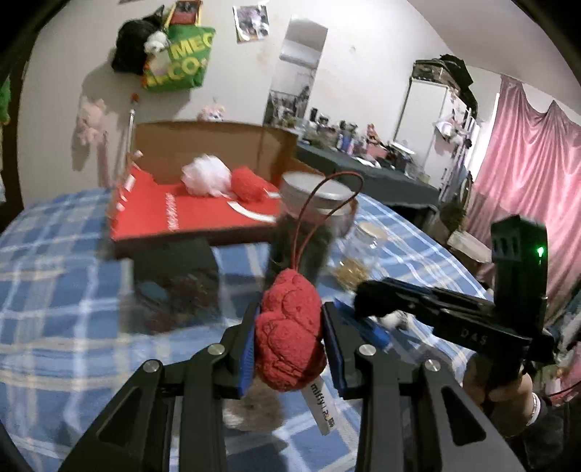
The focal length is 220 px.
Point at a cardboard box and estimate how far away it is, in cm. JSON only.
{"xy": [152, 210], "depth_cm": 30.3}
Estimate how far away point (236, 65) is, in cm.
93.4
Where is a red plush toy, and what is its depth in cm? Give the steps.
Location: (251, 187)
Endpoints: (240, 200), (258, 175)
Apparent span = √((258 - 240)² + (200 - 175)²) = 31 px
True span ≈ 5.7 cm
Depth = focal length · true span / apparent span = 220 · 5.7 / 31 = 40.5 cm
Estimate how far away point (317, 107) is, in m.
1.33
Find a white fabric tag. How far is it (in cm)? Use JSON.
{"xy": [317, 397], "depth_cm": 9.7}
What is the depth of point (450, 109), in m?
1.26
